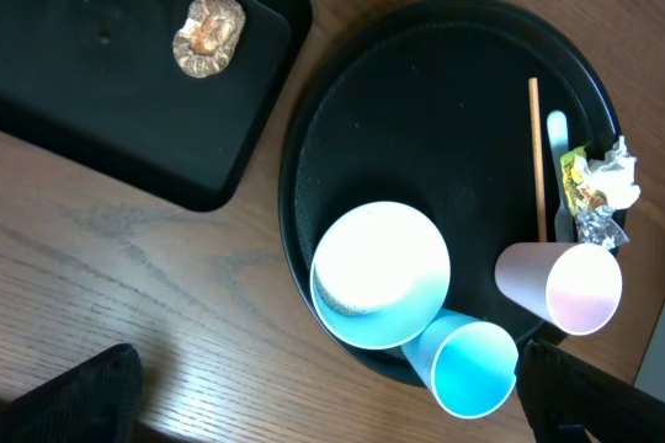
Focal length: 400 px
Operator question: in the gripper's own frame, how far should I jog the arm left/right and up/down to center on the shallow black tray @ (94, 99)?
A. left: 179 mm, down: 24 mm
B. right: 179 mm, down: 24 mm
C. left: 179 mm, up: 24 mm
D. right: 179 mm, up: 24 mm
C.
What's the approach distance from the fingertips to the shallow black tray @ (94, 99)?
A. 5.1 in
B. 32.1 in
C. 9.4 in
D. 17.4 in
C.
